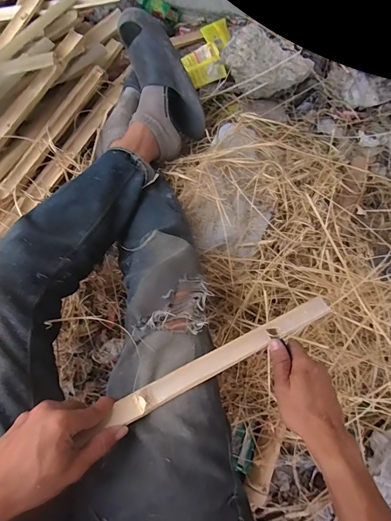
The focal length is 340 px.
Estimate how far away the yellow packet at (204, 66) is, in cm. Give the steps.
Edge pixels: (197, 48), (212, 82)
Physical size ≈ 10.7 cm
Size in the image = √((212 - 197)² + (82 - 48)²) = 37 px
Depth = focal length · physical size / size in the image = 340 · 10.7 / 37 = 98.3 cm
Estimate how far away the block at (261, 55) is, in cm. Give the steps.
Edge pixels: (232, 34), (302, 82)
Physical size ≈ 23.5 cm
Size in the image = √((302 - 232)² + (82 - 34)²) = 85 px
Depth = focal length · physical size / size in the image = 340 · 23.5 / 85 = 94.0 cm
